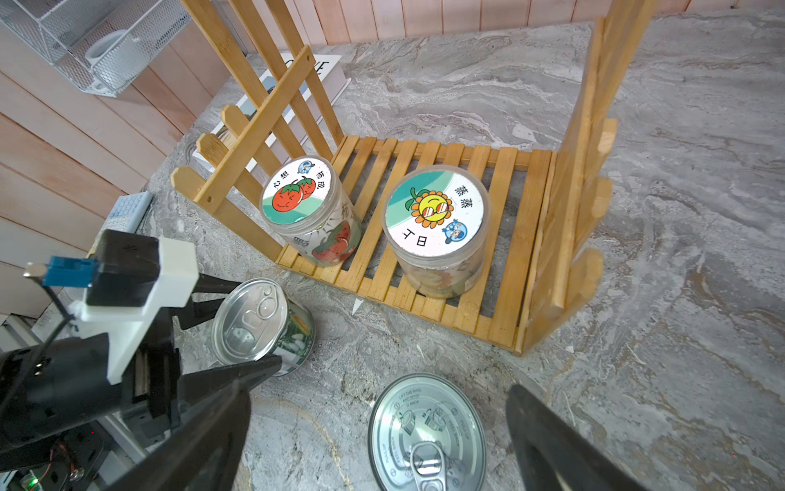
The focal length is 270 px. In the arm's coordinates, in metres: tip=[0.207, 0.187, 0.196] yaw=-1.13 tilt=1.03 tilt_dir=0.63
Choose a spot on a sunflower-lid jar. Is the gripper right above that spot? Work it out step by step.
Sunflower-lid jar: pixel (434, 217)
Going straight down, the gripper lands at: (426, 408)
Gap right in the image ≈ 0.022 m
Gap up in the image ≈ 0.119 m
Image right, in the arm's axes = (cos(yaw), sin(yaw)) = (cos(-1.13), sin(-1.13)) = (0.427, -0.904)
Image up, in the arm's axes = (-sin(yaw), cos(yaw)) = (0.904, 0.427)
Move = gap right × image right + gap up × image up = 0.022 × (0.427, -0.904) + 0.119 × (0.904, 0.427) = (0.117, 0.031) m
Target = tip + move = (0.207, 0.187) + (0.117, 0.031) = (0.324, 0.218) m
Length of the move = √(0.117² + 0.031²) = 0.121 m
Lined up (within 0.02 m)? 0.121 ≥ 0.02, so no
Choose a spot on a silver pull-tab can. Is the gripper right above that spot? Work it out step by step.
Silver pull-tab can: pixel (263, 318)
Going straight down, the gripper lands at: (426, 408)
Gap right in the image ≈ -0.138 m
Gap up in the image ≈ 0.065 m
Image right, in the arm's axes = (cos(yaw), sin(yaw)) = (cos(-1.13), sin(-1.13)) = (0.427, -0.904)
Image up, in the arm's axes = (-sin(yaw), cos(yaw)) = (0.904, 0.427)
Move = gap right × image right + gap up × image up = -0.138 × (0.427, -0.904) + 0.065 × (0.904, 0.427) = (0.000, 0.153) m
Target = tip + move = (0.207, 0.187) + (0.000, 0.153) = (0.207, 0.340) m
Length of the move = √(0.000² + 0.153²) = 0.153 m
Lined up (within 0.02 m)? 0.153 ≥ 0.02, so no
